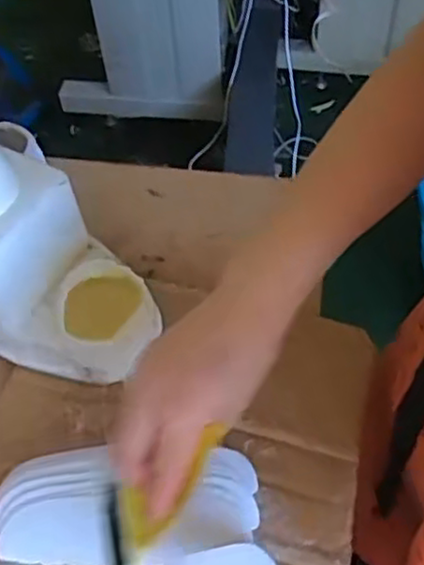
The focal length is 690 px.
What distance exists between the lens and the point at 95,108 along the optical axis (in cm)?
167.6

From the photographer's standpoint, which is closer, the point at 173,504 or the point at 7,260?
the point at 173,504

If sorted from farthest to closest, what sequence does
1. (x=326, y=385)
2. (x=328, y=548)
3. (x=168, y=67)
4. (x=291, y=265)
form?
1. (x=168, y=67)
2. (x=326, y=385)
3. (x=328, y=548)
4. (x=291, y=265)

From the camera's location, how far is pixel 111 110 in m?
1.663

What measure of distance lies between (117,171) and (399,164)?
32.5cm

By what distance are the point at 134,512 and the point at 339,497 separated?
0.142 meters

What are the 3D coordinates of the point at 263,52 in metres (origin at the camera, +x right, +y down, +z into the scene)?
(0.126, -0.566, 1.638)

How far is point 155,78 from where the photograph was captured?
156.4cm

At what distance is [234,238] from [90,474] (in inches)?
8.98

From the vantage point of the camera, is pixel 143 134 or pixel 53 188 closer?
pixel 53 188

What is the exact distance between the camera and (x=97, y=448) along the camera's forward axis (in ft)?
1.706

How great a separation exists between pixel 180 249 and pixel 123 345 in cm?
12.2

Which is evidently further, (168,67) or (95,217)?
(168,67)

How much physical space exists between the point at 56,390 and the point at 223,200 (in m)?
0.226

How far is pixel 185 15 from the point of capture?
4.607ft

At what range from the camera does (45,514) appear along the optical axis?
0.494 m

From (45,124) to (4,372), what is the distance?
1257mm

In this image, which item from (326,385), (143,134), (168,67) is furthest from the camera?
(143,134)

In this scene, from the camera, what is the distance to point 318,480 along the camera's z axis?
1.690ft

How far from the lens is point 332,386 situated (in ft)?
1.785

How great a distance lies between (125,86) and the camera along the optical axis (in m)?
1.592

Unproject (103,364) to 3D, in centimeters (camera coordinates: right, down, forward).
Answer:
(-8.0, 5.8, 53.8)

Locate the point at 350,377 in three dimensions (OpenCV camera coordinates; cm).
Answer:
(10.7, 7.0, 54.9)
